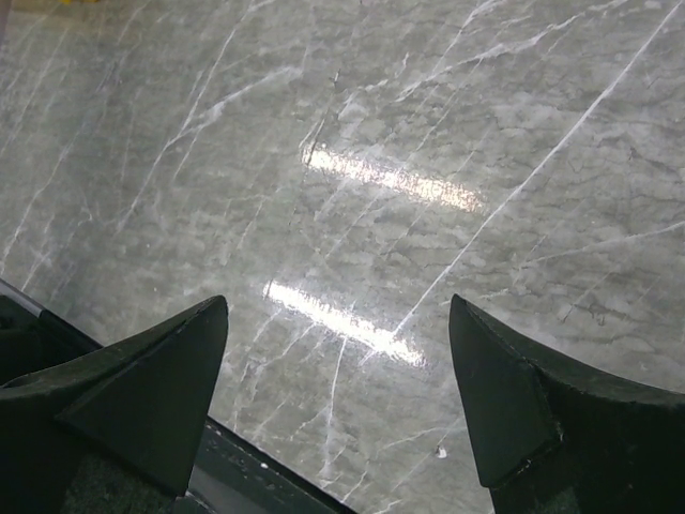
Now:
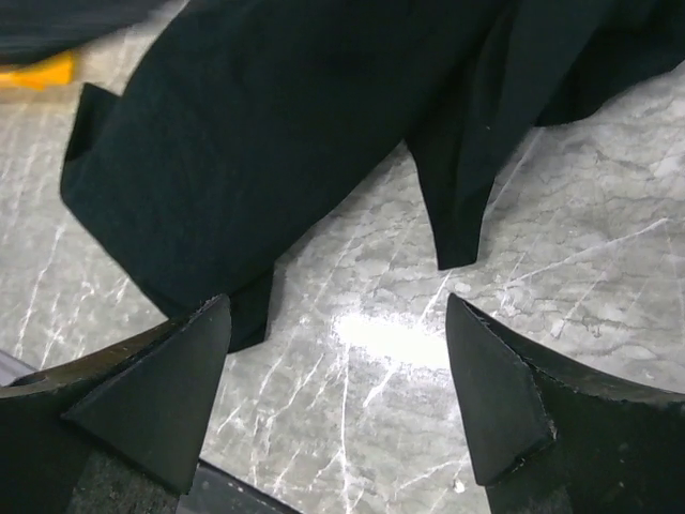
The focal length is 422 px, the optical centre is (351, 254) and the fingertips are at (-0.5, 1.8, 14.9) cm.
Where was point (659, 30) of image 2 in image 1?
out of view
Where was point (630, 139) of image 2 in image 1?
[666, 142]
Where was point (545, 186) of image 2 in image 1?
[575, 175]
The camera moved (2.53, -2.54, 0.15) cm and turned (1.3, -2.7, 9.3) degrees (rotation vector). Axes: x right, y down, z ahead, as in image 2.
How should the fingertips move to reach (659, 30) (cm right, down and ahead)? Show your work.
In image 1: out of view, so can't triangulate
Depth by eye ≈ 21.9 cm
Right of the camera ≈ 16.2 cm
Down from the camera ≈ -11.8 cm
Offset = (right, down, depth) - fingertips = (16.2, -11.8, 21.9) - (-0.5, 1.8, 14.9) = (16.7, -13.6, 7.0) cm
Would closing now pinch that exact spot? no
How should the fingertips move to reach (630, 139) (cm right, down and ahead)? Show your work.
In image 1: (666, 142)
Lens distortion: small
With the camera's turn undone = (666, 142) rotated by (-1.3, 2.7, -9.3) degrees = (673, 96)
Disparity in x = 673 - 630 = 43 px
Pixels from centre = 673 - 351 = 322 px
Depth = (focal length × move right - pixels from centre × move ahead) / disparity = (422 × 2.53 - 322 × 0.15) / 43 = (1067.66 - 48.3) / 43 = 1019.36 / 43 = 23.7 cm
Right of the camera ≈ 15.9 cm
Down from the camera ≈ -6.6 cm
Offset = (right, down, depth) - fingertips = (15.9, -6.6, 23.7) - (-0.5, 1.8, 14.9) = (16.4, -8.4, 8.8) cm
Would closing now pinch that exact spot? no
